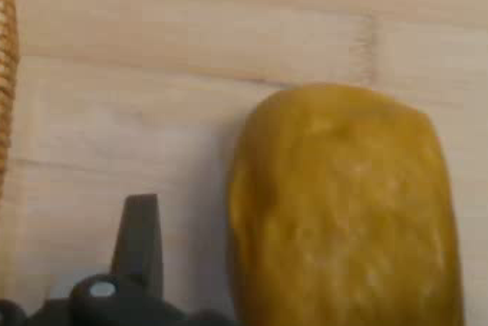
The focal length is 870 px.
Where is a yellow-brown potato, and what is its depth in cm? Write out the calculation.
Location: (346, 253)
Opposite edges: (231, 229), (451, 208)
Size in pixels = √((451 - 231)² + (229 - 208)²) = 221 px
True size ≈ 5.3 cm
Depth = focal length × true size / size in pixels = 870 × 5.3 / 221 = 20.9 cm
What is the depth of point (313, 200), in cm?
20.4
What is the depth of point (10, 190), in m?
0.253
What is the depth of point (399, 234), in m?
0.201
